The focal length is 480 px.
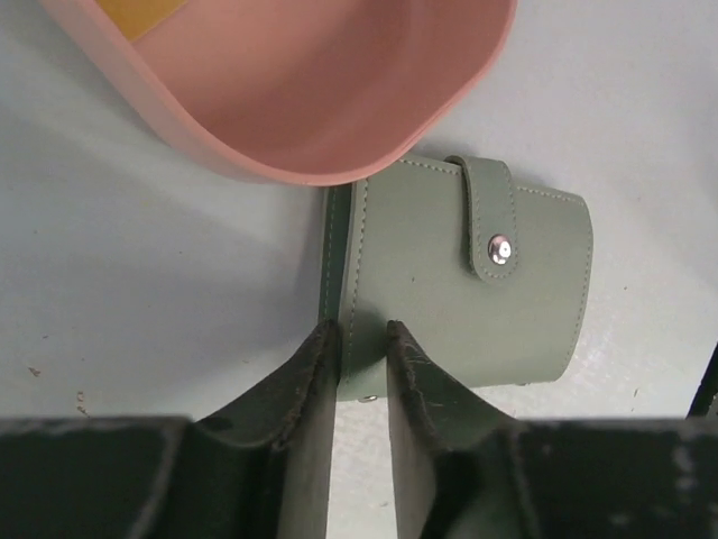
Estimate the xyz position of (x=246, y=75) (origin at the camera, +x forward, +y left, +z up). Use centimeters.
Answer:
(13.4, 3.1, 5.4)

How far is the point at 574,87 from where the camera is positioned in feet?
0.64

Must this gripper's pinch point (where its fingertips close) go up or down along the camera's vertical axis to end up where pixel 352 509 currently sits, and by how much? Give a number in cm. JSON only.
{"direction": "down", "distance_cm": 6.8}

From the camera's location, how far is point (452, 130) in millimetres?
171

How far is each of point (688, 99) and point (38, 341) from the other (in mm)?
286

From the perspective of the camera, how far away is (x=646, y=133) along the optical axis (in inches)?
8.71

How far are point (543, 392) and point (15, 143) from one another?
0.21 m

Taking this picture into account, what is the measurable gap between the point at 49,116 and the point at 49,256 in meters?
0.03

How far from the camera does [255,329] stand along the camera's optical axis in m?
0.15

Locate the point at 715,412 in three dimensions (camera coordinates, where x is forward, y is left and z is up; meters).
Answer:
(0.279, -0.211, -0.085)

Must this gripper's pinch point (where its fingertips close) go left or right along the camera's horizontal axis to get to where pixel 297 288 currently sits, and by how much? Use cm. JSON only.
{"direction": "left", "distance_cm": 2.0}

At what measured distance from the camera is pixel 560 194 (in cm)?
18.1

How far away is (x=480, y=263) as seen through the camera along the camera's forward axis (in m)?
0.16

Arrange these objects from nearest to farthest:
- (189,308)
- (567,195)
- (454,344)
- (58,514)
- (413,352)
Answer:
1. (58,514)
2. (413,352)
3. (189,308)
4. (454,344)
5. (567,195)

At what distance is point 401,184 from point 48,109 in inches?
3.67

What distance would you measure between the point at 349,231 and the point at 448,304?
0.141 feet

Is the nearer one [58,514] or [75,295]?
[58,514]

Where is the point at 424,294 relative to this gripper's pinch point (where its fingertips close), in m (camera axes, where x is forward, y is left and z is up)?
(0.004, -0.020, 0.010)

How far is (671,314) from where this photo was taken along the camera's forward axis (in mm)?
250

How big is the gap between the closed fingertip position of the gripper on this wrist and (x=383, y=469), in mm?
62

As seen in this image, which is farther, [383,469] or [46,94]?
[383,469]

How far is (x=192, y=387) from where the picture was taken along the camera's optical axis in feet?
0.46

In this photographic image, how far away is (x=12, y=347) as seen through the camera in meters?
0.12

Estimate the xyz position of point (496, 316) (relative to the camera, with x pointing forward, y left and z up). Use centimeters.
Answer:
(16.9, -4.9, -1.6)

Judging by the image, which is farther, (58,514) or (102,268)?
(102,268)

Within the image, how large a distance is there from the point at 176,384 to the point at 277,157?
0.234 ft

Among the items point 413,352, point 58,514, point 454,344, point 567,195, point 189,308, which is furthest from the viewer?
point 567,195
